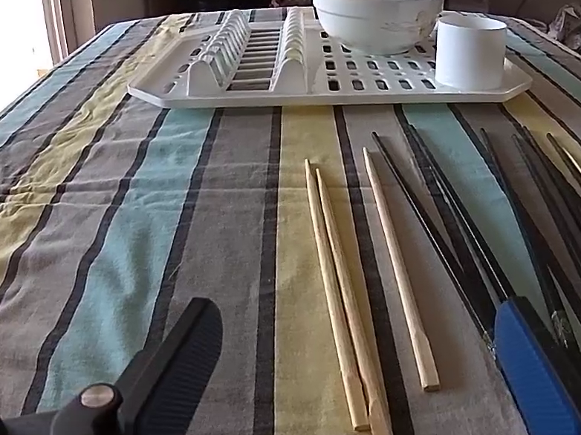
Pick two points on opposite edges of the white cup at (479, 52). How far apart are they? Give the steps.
Physical span ~ 6.3 cm
Edge pixels: (436, 50), (504, 54)
Span in pixels = sqrt((504 - 436)**2 + (54 - 50)**2) = 68 px
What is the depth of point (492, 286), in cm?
21.5
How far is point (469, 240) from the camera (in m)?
0.244
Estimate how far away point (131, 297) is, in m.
0.196
